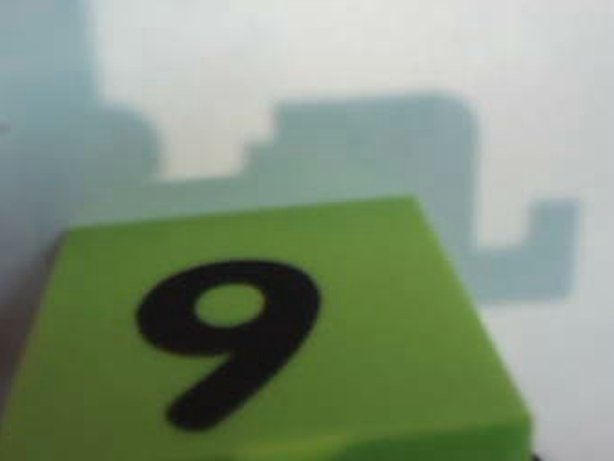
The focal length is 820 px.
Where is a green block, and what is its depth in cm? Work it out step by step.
Location: (263, 389)
Endpoints: (15, 382), (509, 382)
Apparent size = 509 − 15 = 494 px
Real size ≈ 5.0 cm
Depth = focal length × real size ÷ apparent size = 820 × 5.0 ÷ 494 = 8.3 cm
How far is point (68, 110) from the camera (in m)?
0.111
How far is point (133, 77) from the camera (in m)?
0.111
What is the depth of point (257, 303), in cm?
9.7
